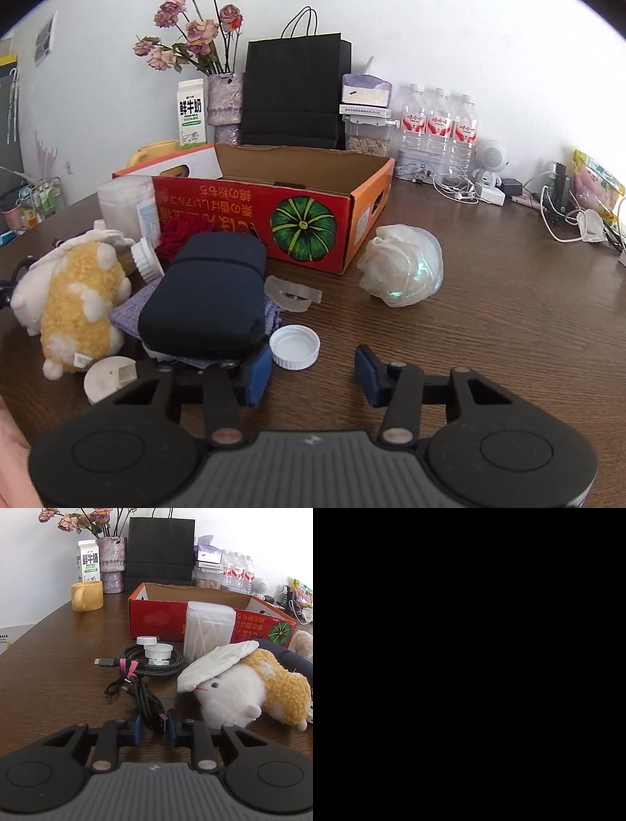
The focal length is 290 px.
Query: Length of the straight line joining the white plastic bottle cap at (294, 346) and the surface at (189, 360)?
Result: 2.5 inches.
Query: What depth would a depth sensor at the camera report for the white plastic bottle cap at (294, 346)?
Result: 6.9 inches.
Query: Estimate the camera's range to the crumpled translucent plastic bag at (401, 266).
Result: 7.3 inches.
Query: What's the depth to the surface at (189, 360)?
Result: 5.6 inches.
